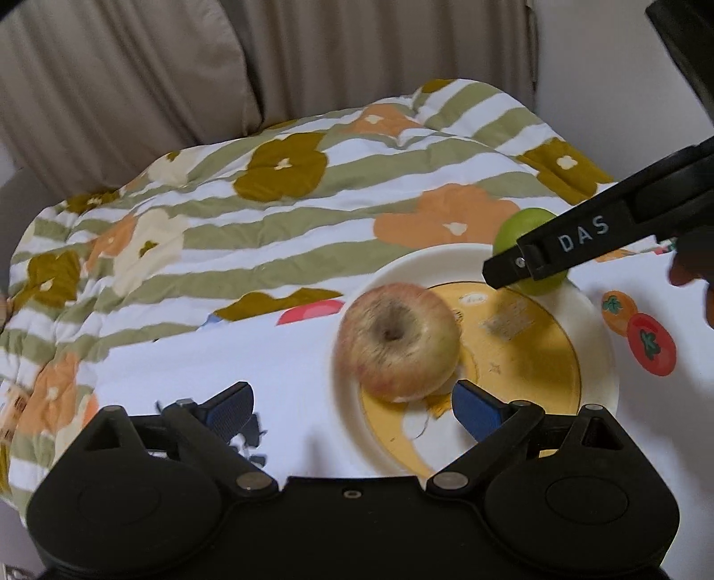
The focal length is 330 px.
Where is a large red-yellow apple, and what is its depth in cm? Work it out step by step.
Pixel: (397, 337)
Edge pixels: (352, 304), (447, 379)
Size in pixels = √((447 − 352)² + (379 − 304)²) = 121 px
True size ≈ 7.1 cm
Depth = focal length × true size / size in pixels = 330 × 7.1 / 121 = 19.4 cm
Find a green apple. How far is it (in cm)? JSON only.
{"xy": [529, 218], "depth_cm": 17.0}
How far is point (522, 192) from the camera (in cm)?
57.2
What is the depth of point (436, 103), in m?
0.842
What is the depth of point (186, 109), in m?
0.888
